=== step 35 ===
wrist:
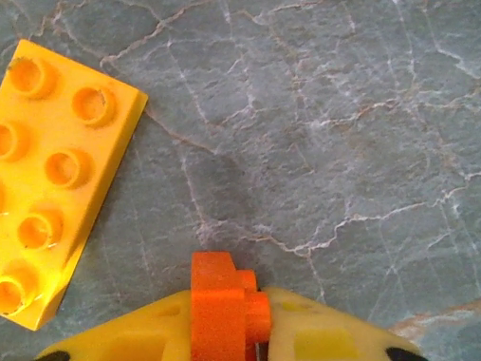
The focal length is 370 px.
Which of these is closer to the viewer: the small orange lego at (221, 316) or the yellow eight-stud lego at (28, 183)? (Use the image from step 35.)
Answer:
small orange lego
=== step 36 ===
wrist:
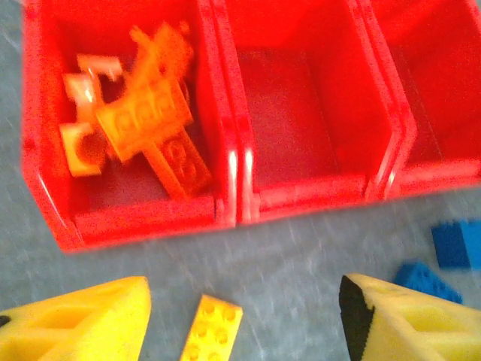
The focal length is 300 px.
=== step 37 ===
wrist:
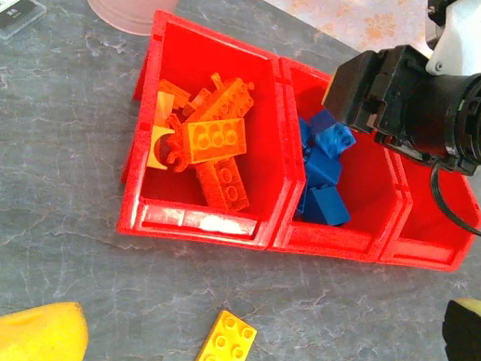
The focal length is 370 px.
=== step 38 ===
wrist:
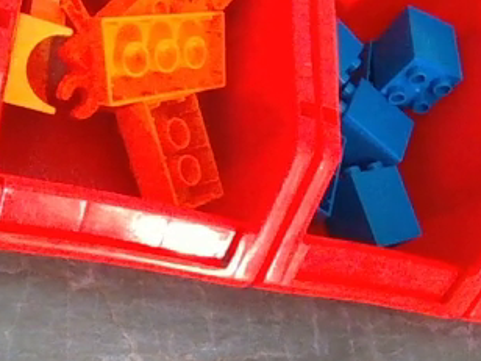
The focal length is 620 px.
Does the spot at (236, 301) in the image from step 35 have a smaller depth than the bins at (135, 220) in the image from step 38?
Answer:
yes
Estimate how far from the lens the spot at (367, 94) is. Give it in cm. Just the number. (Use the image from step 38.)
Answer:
33
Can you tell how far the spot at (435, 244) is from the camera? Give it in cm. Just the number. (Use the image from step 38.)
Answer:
32
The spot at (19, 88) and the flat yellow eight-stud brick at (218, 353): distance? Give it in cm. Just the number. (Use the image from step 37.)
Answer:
27
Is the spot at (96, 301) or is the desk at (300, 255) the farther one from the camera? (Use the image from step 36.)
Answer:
desk at (300, 255)
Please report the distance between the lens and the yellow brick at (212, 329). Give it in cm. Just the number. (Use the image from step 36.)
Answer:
21
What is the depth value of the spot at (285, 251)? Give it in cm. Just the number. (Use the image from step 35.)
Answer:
10
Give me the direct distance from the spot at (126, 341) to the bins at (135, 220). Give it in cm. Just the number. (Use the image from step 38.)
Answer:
6
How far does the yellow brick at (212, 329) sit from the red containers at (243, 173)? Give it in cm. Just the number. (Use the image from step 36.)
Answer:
12
